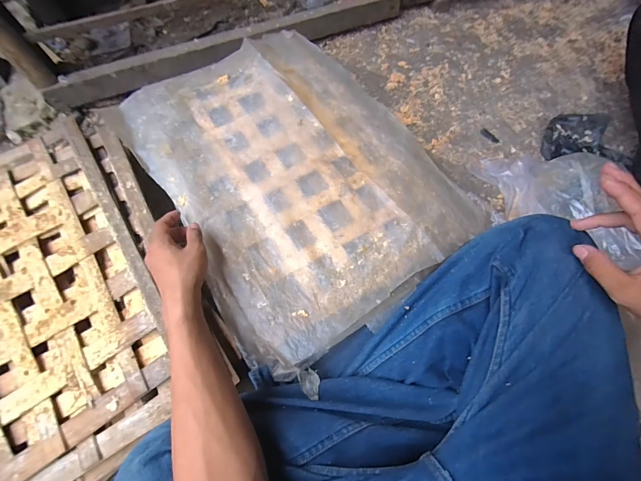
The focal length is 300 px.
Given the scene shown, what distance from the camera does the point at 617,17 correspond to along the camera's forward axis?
81.2 centimetres

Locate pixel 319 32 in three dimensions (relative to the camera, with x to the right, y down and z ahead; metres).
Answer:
(-0.002, -0.533, 0.781)

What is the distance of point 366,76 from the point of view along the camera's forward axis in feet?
2.454

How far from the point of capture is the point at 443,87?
74.6 centimetres

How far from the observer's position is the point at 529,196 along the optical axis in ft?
1.848

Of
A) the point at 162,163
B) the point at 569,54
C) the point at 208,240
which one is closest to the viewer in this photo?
the point at 208,240

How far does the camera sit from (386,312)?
1.471ft

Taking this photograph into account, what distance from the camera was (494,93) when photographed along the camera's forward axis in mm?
744

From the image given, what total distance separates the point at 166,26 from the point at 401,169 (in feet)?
2.485

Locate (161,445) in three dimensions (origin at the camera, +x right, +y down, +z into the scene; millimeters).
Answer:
(-159, 205, 305)

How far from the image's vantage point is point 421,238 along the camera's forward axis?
1.481 ft

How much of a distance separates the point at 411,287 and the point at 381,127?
282mm

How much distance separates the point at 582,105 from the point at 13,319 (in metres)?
1.187

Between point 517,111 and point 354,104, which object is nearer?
point 354,104

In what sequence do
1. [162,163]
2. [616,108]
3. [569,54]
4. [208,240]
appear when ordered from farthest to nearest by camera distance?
[569,54]
[616,108]
[162,163]
[208,240]

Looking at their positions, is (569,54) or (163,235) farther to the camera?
(569,54)

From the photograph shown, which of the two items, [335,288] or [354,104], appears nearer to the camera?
[335,288]

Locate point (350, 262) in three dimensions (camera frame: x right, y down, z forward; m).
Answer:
(0.044, 0.033, 0.452)

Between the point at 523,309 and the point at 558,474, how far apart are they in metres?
0.161

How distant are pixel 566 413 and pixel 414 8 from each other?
0.985 meters

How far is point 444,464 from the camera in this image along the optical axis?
31.5 cm

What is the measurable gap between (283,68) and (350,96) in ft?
0.483

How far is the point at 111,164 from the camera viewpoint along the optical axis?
567mm
